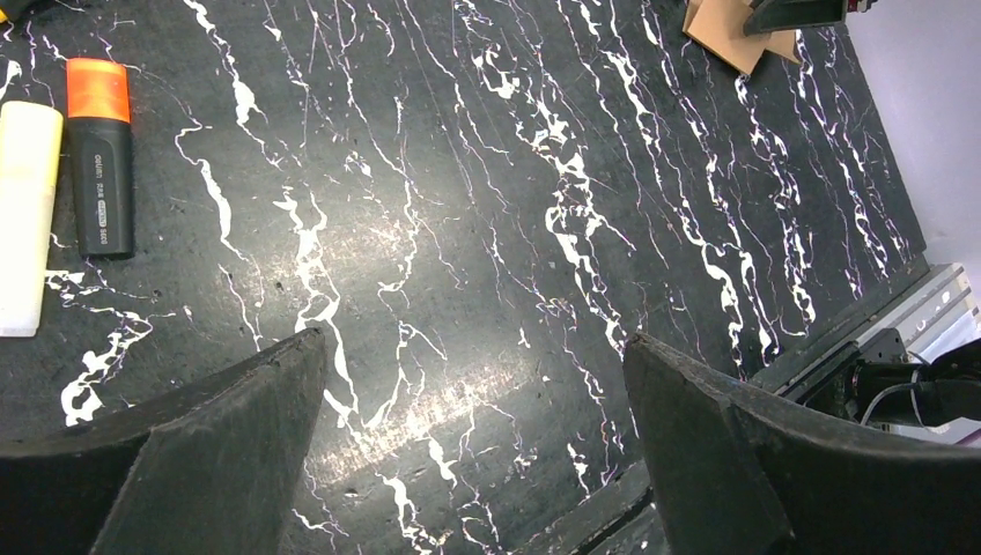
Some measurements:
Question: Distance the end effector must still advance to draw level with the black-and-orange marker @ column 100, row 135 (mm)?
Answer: 146 mm

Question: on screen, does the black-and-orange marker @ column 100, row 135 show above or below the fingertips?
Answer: above

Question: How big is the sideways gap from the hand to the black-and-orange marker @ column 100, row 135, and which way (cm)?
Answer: 20 cm to the left

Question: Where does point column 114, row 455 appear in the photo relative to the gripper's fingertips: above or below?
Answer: below

